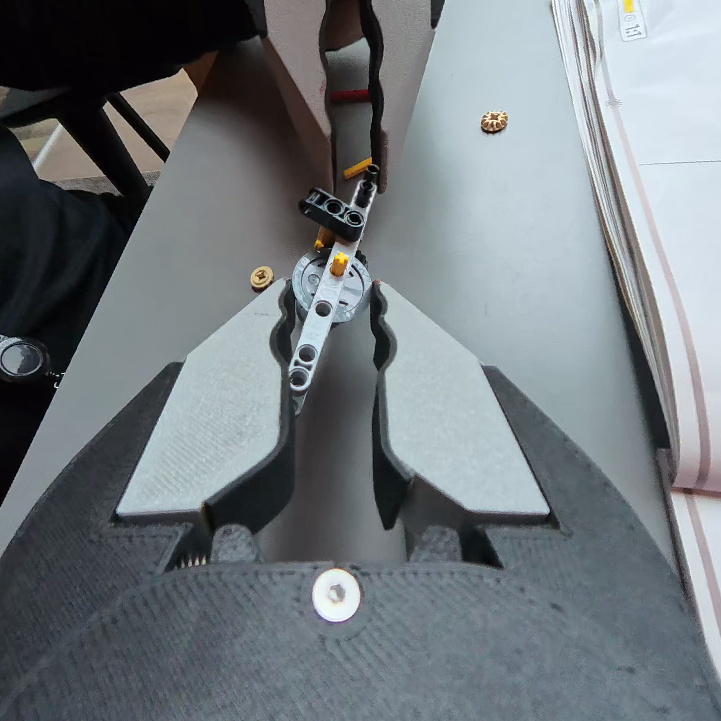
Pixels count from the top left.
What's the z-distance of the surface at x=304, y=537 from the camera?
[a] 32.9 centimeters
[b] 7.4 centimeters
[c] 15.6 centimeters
c
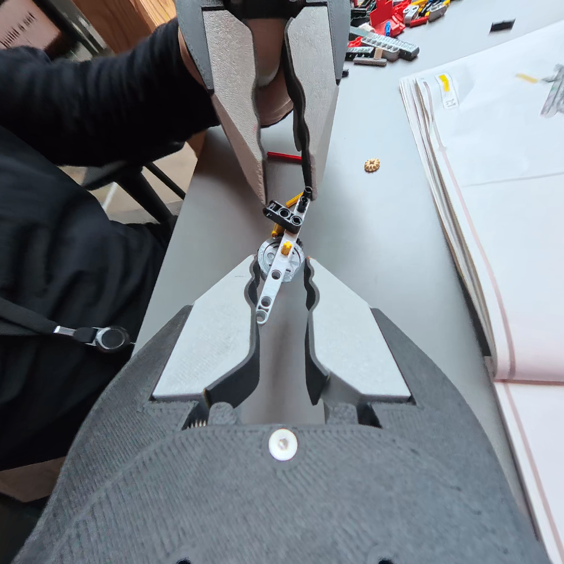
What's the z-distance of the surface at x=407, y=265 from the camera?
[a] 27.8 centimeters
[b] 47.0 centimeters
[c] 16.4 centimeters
c
